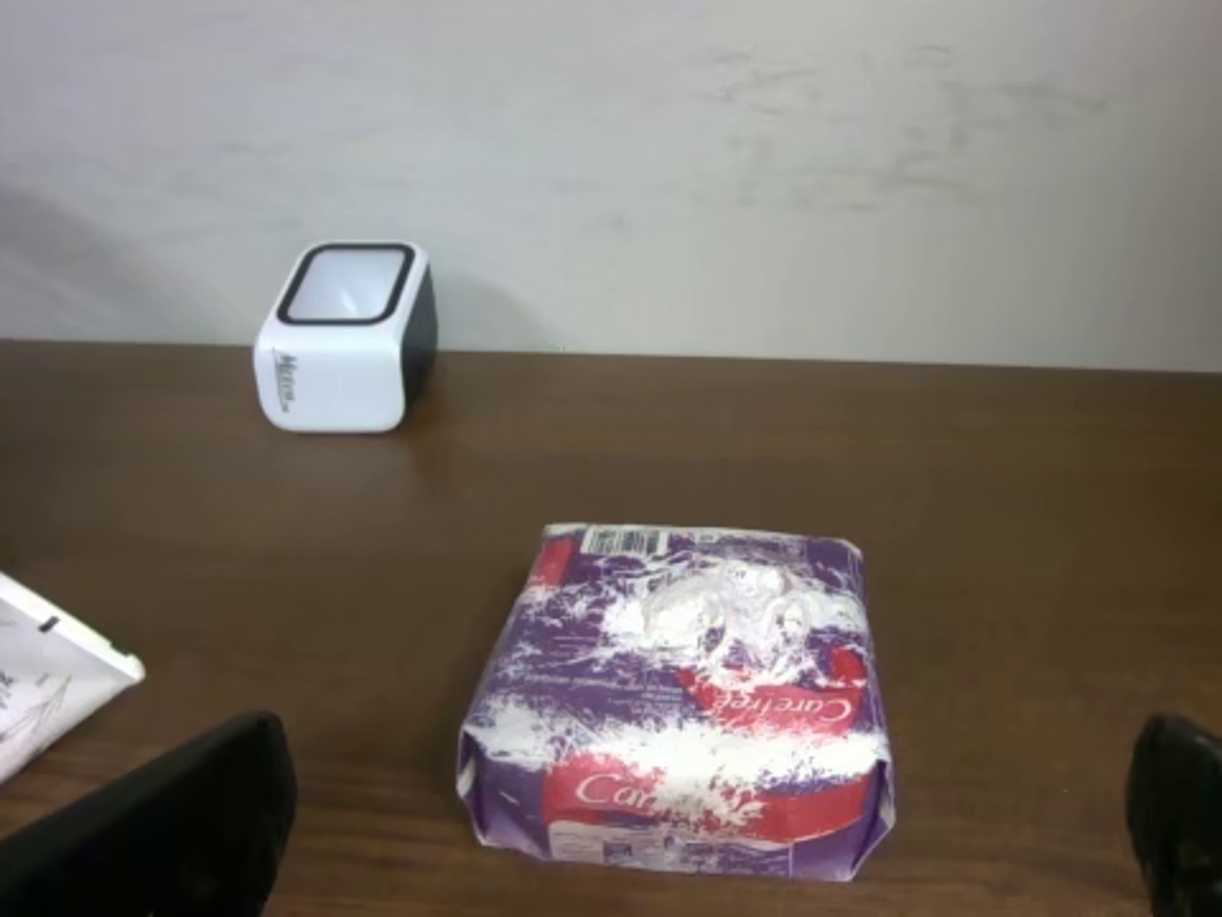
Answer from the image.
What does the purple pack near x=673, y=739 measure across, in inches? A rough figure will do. 5 in
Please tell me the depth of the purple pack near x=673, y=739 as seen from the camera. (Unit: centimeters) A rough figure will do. 24 cm
